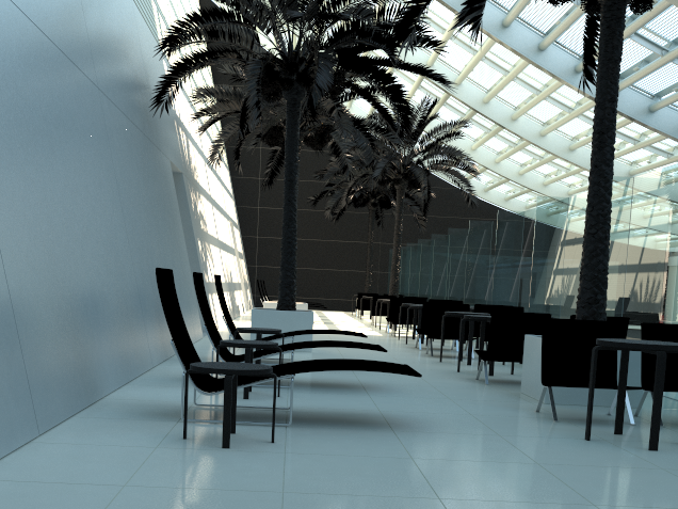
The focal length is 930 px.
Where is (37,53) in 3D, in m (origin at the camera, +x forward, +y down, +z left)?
(8.30, -1.70, 2.60)

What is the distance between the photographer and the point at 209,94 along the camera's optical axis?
2065cm

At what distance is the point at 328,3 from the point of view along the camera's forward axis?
1559 cm

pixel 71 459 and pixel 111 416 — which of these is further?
pixel 111 416

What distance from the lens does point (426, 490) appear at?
4.94 m

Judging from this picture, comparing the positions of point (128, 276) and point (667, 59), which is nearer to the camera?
point (128, 276)

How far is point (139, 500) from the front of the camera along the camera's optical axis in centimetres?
436

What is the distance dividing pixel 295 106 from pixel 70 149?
709 cm

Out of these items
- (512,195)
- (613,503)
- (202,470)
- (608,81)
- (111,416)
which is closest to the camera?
(613,503)

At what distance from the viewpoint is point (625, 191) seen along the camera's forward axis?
12297 millimetres

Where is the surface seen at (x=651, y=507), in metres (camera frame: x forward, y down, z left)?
(4.81, 1.33, -1.66)

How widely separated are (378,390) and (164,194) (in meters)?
6.98

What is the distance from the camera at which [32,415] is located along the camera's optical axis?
5931 millimetres

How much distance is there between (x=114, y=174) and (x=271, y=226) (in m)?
29.1

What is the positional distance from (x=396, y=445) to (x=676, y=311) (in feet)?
14.2

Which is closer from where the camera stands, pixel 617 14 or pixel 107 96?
pixel 617 14

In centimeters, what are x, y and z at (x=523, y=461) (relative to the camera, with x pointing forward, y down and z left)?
(598, 135, -121)

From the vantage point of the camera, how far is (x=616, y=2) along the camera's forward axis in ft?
32.8

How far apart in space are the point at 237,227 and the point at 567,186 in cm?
1282

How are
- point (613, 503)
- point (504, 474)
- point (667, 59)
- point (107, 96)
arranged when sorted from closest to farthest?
point (613, 503) < point (504, 474) < point (107, 96) < point (667, 59)

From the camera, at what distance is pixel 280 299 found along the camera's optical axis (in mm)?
15429

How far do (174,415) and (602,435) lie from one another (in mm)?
3408

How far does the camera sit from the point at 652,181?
11.6m
